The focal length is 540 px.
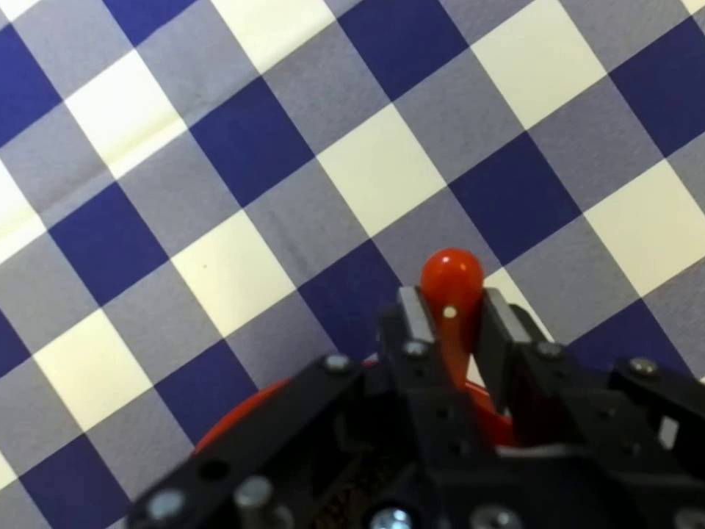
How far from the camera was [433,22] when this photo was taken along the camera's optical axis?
0.232 m

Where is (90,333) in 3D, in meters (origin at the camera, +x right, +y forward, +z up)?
(-0.122, 0.249, -0.032)

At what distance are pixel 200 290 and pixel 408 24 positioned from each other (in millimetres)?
149

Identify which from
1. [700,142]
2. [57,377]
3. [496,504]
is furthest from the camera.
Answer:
[57,377]

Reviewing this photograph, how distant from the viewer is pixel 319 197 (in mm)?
239

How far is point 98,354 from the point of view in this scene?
25.0 centimetres

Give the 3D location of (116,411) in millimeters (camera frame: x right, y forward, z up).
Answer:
(-110, 251, -69)

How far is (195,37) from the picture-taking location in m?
0.239

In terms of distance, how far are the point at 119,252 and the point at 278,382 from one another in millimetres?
94

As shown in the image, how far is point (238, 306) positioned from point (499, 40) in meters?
0.163

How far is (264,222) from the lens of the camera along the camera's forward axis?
24.1cm

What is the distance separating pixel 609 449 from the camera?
90 mm

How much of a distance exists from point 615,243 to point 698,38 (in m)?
0.091

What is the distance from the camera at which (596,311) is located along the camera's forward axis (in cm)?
23.4

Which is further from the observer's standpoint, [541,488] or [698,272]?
[698,272]

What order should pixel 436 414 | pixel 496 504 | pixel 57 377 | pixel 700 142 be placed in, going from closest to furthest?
pixel 496 504 → pixel 436 414 → pixel 700 142 → pixel 57 377

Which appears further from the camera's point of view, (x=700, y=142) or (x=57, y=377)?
(x=57, y=377)

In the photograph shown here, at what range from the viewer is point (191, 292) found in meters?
0.245

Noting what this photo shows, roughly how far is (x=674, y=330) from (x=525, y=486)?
19.0 centimetres

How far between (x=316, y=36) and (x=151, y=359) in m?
0.164

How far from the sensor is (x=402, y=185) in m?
0.236

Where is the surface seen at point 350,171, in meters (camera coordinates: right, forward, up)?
(-0.001, 0.238, 0.041)
